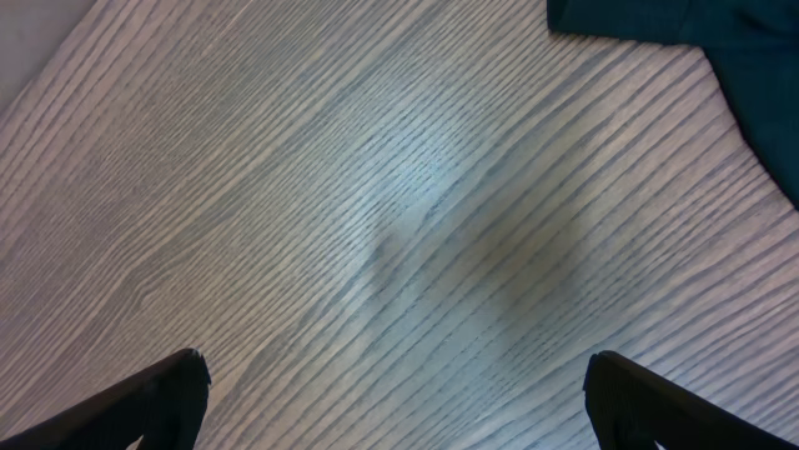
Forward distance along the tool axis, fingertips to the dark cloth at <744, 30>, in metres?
0.160 metres.
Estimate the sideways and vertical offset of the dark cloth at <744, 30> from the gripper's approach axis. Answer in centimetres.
18.0 centimetres to the right, 7.5 centimetres up.
